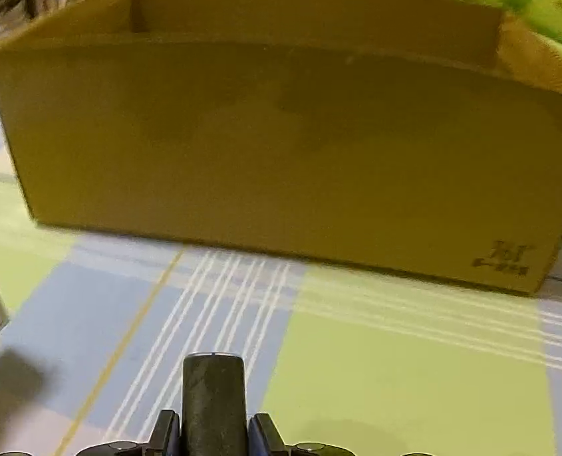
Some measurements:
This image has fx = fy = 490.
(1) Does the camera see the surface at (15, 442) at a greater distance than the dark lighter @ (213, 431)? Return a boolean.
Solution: True
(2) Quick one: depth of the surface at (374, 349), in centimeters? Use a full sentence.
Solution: Relative to the camera, the surface at (374, 349) sits at a depth of 24.5 centimeters.
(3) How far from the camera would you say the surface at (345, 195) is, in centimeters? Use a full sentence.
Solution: Looking through the camera, the surface at (345, 195) is about 26.2 centimeters away.
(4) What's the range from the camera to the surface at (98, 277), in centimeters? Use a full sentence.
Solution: The surface at (98, 277) is at a depth of 27.5 centimeters.
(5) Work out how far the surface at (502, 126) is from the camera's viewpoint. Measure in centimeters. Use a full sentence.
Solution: The z-distance from the camera to the surface at (502, 126) is 22.1 centimeters.
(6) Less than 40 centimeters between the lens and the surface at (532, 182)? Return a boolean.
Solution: True
